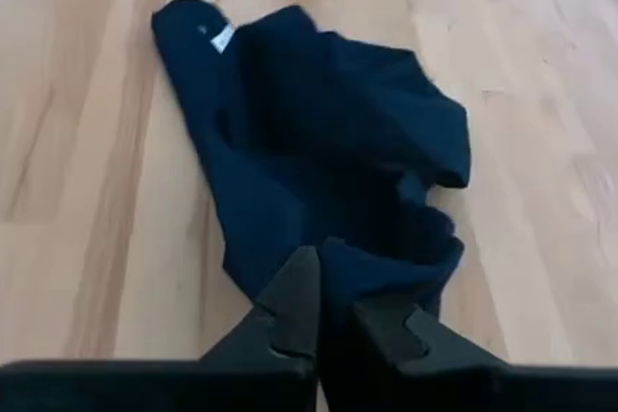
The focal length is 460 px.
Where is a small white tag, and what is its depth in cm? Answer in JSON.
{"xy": [222, 40], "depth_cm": 37.6}
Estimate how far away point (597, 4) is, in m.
0.526
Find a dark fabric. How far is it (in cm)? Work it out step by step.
Location: (328, 134)
Edges: (204, 169), (466, 132)
Apparent span = √((466 - 204)² + (169 - 132)²) = 265 px
True span ≈ 19.8 cm
Depth = focal length · true span / apparent span = 460 · 19.8 / 265 = 34.4 cm
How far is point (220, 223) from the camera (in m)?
0.295
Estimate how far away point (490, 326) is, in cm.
29.3
